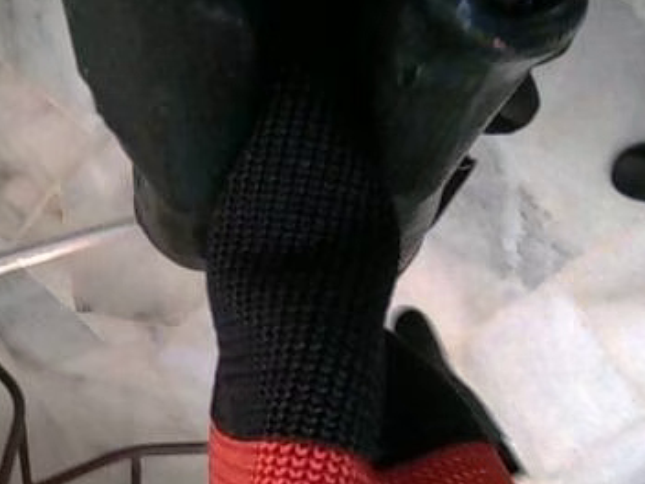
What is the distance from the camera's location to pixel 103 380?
952 millimetres

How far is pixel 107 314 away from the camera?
960 mm

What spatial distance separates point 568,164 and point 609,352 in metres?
0.23

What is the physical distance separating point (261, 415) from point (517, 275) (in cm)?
83.7

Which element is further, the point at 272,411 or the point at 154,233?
the point at 154,233

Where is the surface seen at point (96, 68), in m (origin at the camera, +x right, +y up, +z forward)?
(-0.019, 0.015, 0.063)

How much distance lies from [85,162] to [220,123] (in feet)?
3.03

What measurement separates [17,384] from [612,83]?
0.80 metres

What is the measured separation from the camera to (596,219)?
2.669 ft

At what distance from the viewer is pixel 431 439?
6.6cm

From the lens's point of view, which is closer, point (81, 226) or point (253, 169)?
point (253, 169)

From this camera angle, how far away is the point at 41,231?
983 millimetres

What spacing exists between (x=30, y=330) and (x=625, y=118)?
0.75 m

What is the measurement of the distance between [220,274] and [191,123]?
0.01 meters

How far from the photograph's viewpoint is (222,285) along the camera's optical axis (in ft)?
0.21

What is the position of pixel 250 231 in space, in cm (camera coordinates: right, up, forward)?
(-0.6, 0.1, 6.1)

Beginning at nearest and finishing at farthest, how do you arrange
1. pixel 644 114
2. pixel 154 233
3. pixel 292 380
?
pixel 292 380
pixel 154 233
pixel 644 114

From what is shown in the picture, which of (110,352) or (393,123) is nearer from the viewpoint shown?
(393,123)

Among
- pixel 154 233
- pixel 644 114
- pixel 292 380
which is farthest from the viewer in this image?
pixel 644 114

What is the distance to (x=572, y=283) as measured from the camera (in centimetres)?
85.3

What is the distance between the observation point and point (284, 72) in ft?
0.21

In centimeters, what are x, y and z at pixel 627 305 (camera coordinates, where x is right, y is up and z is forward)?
(32.3, -7.0, 84.4)

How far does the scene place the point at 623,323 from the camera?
0.85 metres
